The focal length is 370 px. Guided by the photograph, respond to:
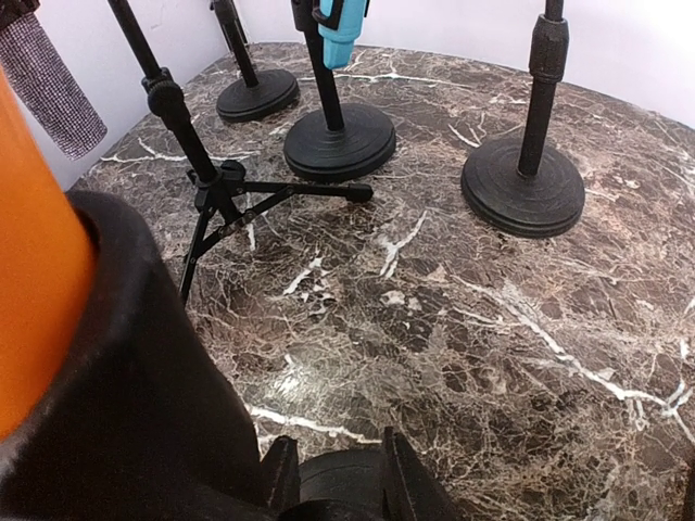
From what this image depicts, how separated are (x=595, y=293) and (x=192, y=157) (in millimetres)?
303

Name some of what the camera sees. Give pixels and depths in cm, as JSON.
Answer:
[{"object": "clip", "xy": [342, 30], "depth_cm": 23.0}]

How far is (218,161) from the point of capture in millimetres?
389

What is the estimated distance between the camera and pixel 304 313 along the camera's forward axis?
10.24 inches

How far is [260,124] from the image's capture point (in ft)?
1.369

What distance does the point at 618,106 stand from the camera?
1.097ft

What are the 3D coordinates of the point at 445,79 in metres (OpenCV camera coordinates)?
(0.133, -0.223, 0.407)

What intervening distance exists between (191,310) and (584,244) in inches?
12.39

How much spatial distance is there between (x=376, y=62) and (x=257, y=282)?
35.9cm

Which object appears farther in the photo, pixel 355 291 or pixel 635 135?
pixel 635 135

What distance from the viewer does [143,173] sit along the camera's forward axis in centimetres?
41.2

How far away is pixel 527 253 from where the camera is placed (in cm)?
25.3

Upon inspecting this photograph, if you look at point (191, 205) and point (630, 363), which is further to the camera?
point (191, 205)

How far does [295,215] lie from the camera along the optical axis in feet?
1.039

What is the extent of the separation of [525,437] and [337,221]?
0.698 feet

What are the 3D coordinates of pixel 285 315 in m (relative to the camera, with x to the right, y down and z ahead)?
(-0.037, 0.038, 0.262)

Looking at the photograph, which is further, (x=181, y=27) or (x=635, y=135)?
(x=181, y=27)

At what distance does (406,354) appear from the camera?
0.229m
